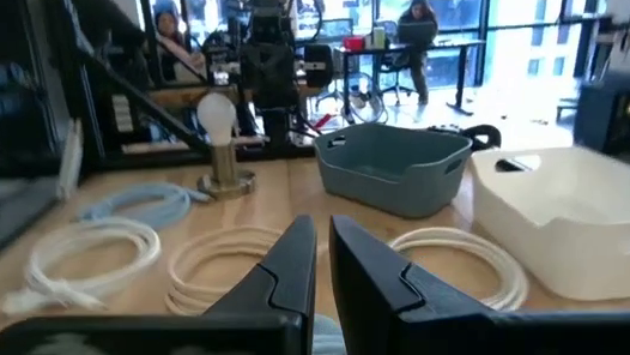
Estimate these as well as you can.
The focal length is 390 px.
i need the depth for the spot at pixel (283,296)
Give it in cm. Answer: Roughly 6.4 centimeters.
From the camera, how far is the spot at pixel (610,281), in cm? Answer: 34.8 centimeters, roughly.
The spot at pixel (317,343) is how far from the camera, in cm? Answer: Around 31.8 centimeters.
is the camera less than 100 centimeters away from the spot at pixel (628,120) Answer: No.
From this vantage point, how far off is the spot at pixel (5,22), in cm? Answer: Its depth is about 225.0 centimeters.
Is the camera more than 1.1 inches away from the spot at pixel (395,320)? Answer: Yes.
